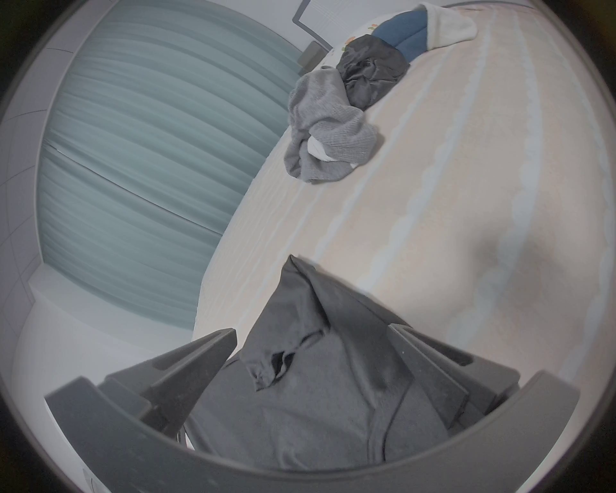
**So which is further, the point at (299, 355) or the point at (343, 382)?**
the point at (299, 355)

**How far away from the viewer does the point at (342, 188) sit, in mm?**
approx. 205 mm

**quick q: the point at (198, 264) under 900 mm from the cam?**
no

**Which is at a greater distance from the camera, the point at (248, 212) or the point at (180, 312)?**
the point at (180, 312)

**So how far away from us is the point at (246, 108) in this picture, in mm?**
approx. 975 mm

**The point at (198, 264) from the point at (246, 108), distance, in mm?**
approx. 1477 mm

